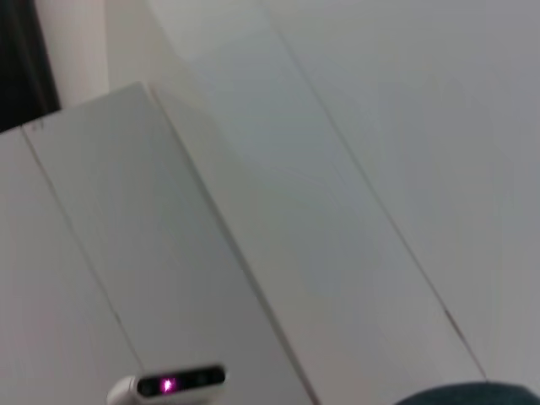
From the viewpoint of this photo, point (455, 137) is 54 cm away.
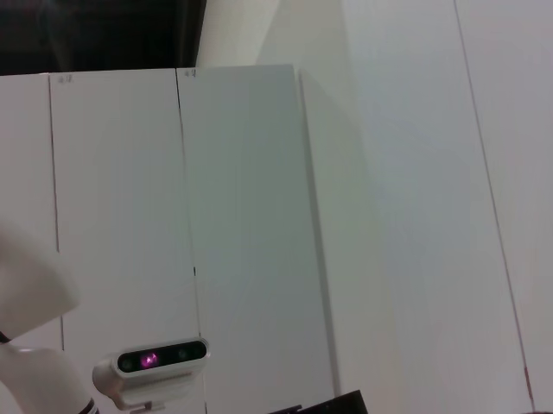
From the viewpoint of this photo, point (155, 269) is 144 cm away.
